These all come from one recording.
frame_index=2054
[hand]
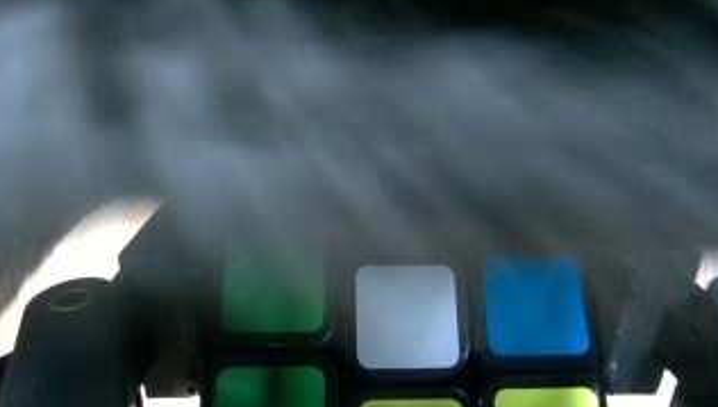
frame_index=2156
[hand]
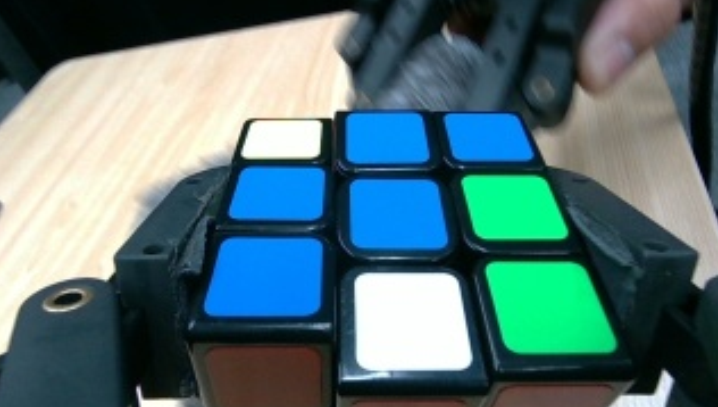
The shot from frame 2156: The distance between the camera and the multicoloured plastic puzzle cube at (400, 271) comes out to 0.07 meters.
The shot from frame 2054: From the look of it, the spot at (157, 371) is 0.08 meters from the camera.
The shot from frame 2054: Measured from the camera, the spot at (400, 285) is 0.08 meters away.
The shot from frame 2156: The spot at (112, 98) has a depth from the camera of 0.48 meters.
